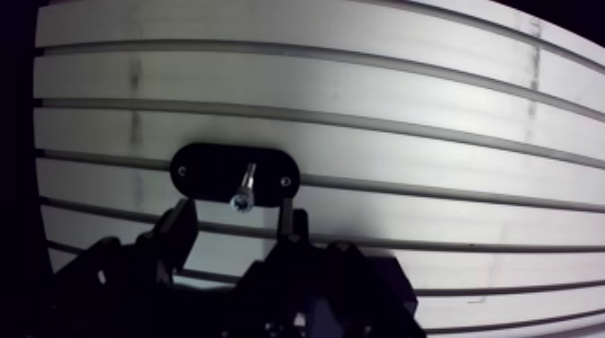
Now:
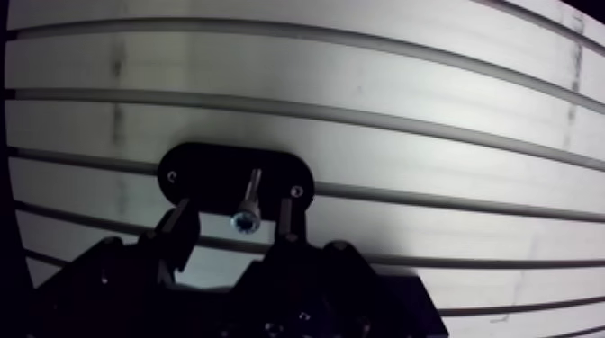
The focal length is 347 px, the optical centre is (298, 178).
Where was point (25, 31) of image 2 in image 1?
[51, 49]
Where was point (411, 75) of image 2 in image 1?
[382, 83]
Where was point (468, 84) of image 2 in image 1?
[433, 88]
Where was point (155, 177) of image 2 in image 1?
[168, 172]
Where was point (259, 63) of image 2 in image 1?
[254, 76]
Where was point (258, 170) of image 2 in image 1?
[253, 164]
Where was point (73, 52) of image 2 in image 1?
[96, 67]
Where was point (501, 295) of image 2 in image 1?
[476, 277]
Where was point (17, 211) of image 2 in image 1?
[42, 206]
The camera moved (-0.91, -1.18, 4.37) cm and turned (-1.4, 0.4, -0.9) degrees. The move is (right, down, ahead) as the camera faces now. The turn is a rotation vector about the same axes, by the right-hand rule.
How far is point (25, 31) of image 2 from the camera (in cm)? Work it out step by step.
In image 1: (51, 49)
Lens distortion: too large to triangulate
Depth by eye ≈ 19.7 cm
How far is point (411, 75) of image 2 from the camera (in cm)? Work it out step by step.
In image 1: (382, 83)
Lens distortion: too large to triangulate
Depth by eye ≈ 20.7 cm
